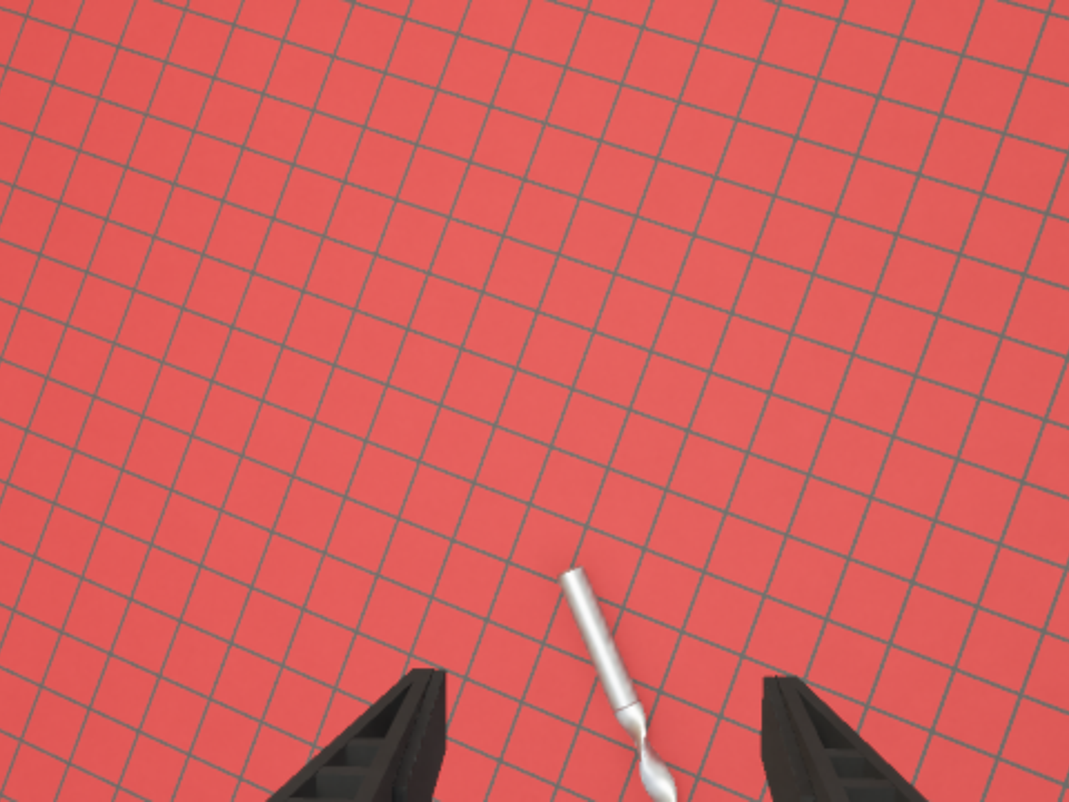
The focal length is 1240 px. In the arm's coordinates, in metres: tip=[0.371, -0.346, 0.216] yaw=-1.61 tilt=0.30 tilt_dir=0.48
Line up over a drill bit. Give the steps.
Drill bit: at (615, 680)
Spot straight below the gripper: (701, 609)
Error right in the picture ≈ -0.021 m
Error up in the picture ≈ -0.018 m
Picture right, in the arm's axes = (cos(yaw), sin(yaw)) = (cos(-1.61), sin(-1.61)) = (-0.039, -0.999)
Picture up, in the arm's axes = (-sin(yaw), cos(yaw)) = (0.999, -0.039)
Move = error right × picture right + error up × picture up = -0.021 × (-0.039, -0.999) + (-0.018) × (0.999, -0.039) = (-0.017, 0.022) m
Target = tip + move = (0.371, -0.346) + (-0.017, 0.022) = (0.354, -0.324) m
Length of the move = √((-0.017)² + 0.022²) = 0.028 m
Lined up before the move (within 0.02 m)? 0.028 ≥ 0.02, so no
